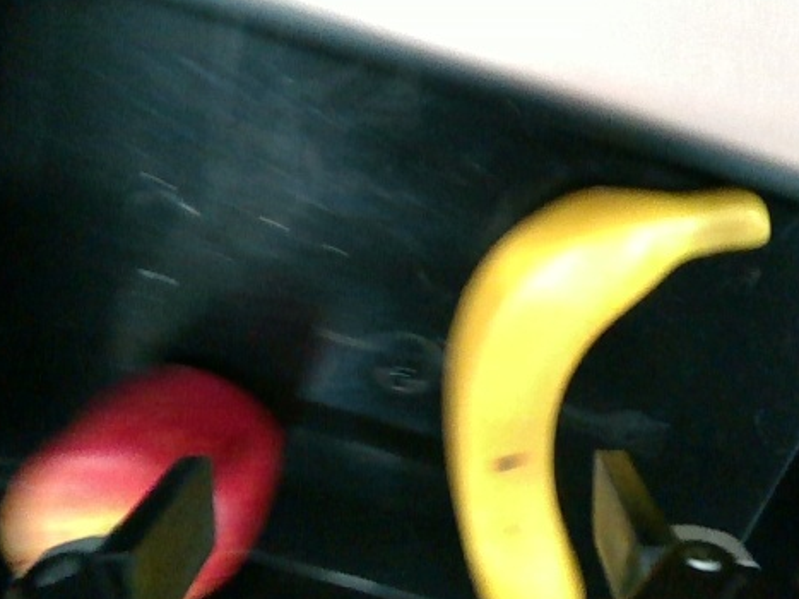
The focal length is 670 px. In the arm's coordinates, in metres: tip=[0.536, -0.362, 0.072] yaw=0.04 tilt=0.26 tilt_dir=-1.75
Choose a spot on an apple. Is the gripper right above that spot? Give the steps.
Apple: at (100, 466)
Where the gripper would land: (433, 319)
Error right in the image ≈ -0.092 m
Error up in the image ≈ -0.015 m
Image right, in the arm's axes = (cos(yaw), sin(yaw)) = (cos(0.04), sin(0.04)) = (0.999, 0.040)
Image up, in the arm's axes = (-sin(yaw), cos(yaw)) = (-0.040, 0.999)
Move = error right × image right + error up × image up = -0.092 × (0.999, 0.040) + (-0.015) × (-0.040, 0.999) = (-0.091, -0.019) m
Goal = tip + move = (0.536, -0.362) + (-0.091, -0.019) = (0.445, -0.381) m
Length of the move = √((-0.091)² + (-0.019)²) = 0.093 m
Lined up (within 0.02 m)? 0.093 ≥ 0.02, so no
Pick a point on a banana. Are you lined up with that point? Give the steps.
Banana: at (565, 274)
Where the gripper would land: (433, 319)
Error right in the image ≈ 0.042 m
Error up in the image ≈ 0.031 m
Image right, in the arm's axes = (cos(yaw), sin(yaw)) = (cos(0.04), sin(0.04)) = (0.999, 0.040)
Image up, in the arm's axes = (-sin(yaw), cos(yaw)) = (-0.040, 0.999)
Move = error right × image right + error up × image up = 0.042 × (0.999, 0.040) + 0.031 × (-0.040, 0.999) = (0.041, 0.033) m
Goal = tip + move = (0.536, -0.362) + (0.041, 0.033) = (0.577, -0.329) m
Length of the move = √(0.041² + 0.033²) = 0.053 m
Lined up (within 0.02 m)? 0.053 ≥ 0.02, so no
